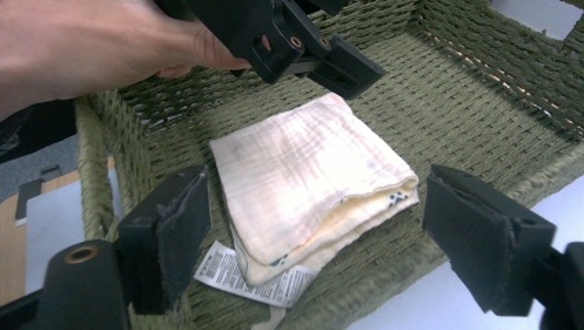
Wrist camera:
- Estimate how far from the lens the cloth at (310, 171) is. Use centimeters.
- I'd estimate 24.2 cm.
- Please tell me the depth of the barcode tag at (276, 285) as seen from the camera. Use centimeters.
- 20.7 cm, roughly.
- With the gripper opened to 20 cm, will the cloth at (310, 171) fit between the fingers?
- yes
